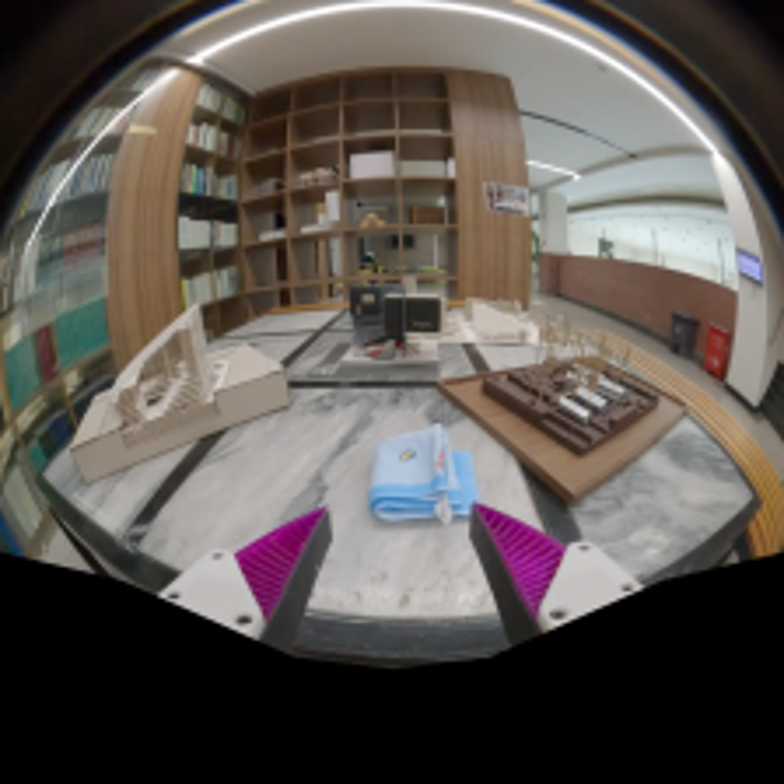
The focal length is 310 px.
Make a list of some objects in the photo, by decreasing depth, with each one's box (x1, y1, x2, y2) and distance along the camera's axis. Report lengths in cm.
white box: [399, 161, 448, 178]; 430.3 cm
white box: [350, 150, 396, 178]; 239.2 cm
wooden bookshelf: [178, 80, 248, 340]; 205.6 cm
white architectural model: [466, 298, 539, 343]; 121.7 cm
black box: [385, 294, 444, 340]; 81.8 cm
brown architectural model: [483, 357, 658, 455]; 52.3 cm
white architectural model: [70, 304, 287, 483]; 48.8 cm
folded blue towel: [371, 424, 480, 522]; 37.5 cm

